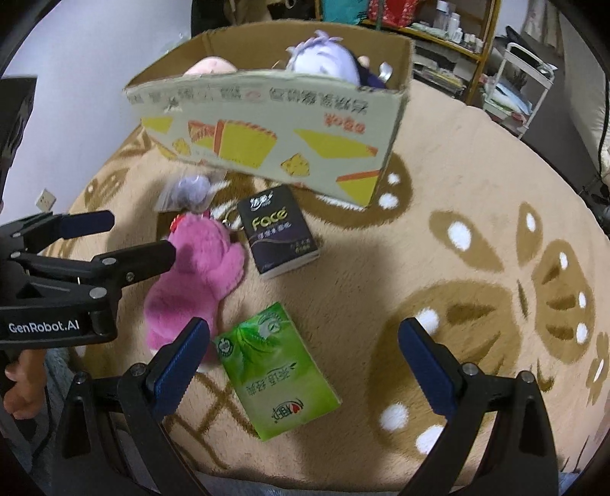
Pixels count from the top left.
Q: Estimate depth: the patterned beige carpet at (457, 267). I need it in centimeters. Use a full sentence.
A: The patterned beige carpet at (457, 267) is at a depth of 16.8 centimetres.
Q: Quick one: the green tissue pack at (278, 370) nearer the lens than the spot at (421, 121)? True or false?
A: True
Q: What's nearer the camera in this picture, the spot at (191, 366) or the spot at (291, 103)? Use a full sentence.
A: From the camera's viewpoint, the closer of the spot at (191, 366) and the spot at (291, 103) is the spot at (191, 366).
